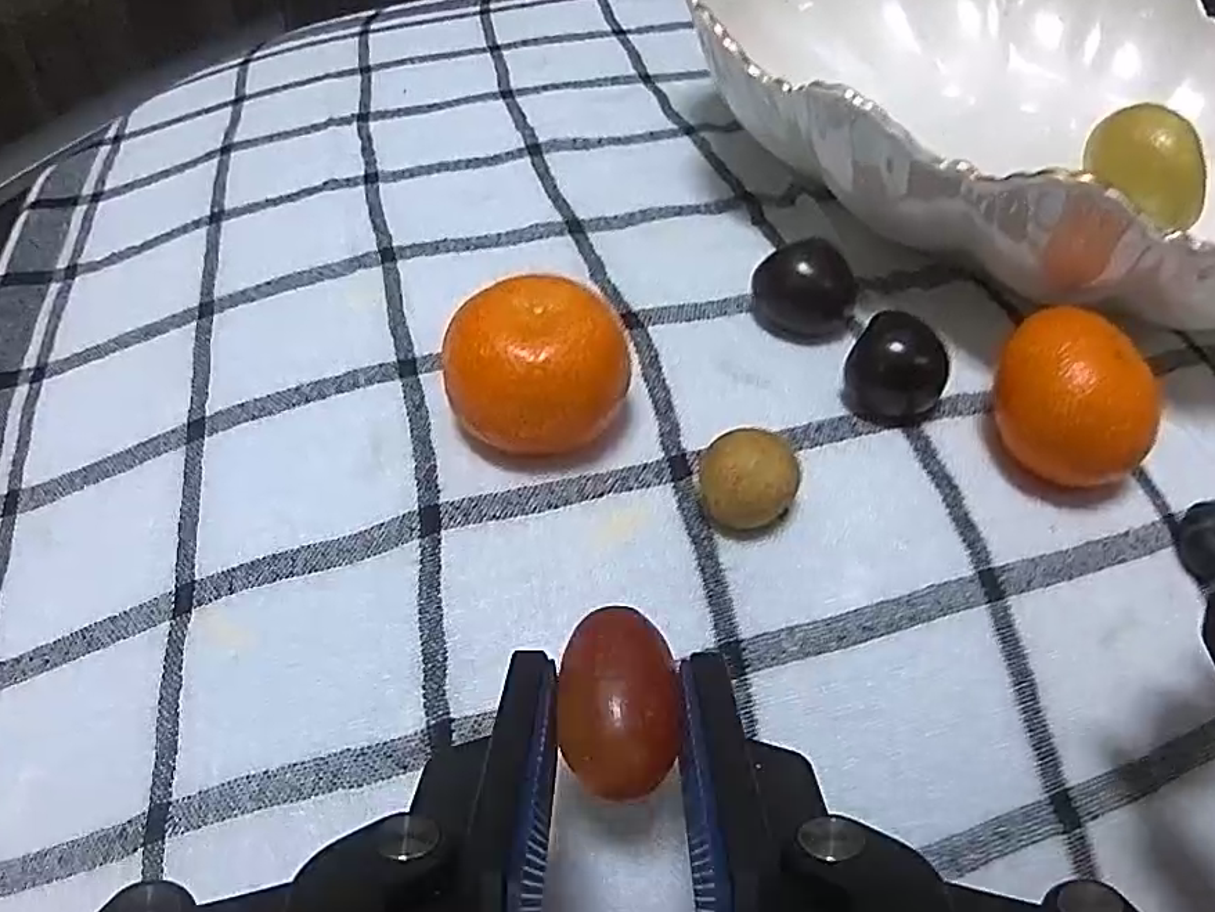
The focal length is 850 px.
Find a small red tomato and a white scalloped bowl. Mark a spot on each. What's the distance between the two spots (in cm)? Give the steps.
Small red tomato: at (613, 680), depth ≈ 11.4 cm
White scalloped bowl: at (937, 74), depth ≈ 33.7 cm
Gap in the image plane ≈ 25.3 cm
Depth gap = 33.7 - 11.4 = 22.3 cm
Straight-line distance = sqrt(gap in the image plane^2 + depth gap^2) = sqrt(25.3^2 + 22.3^2) = 33.7 cm
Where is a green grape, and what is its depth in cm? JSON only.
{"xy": [1145, 148], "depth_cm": 22.4}
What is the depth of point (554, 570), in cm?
18.3
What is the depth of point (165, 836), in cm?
14.0
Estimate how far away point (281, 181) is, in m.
0.290
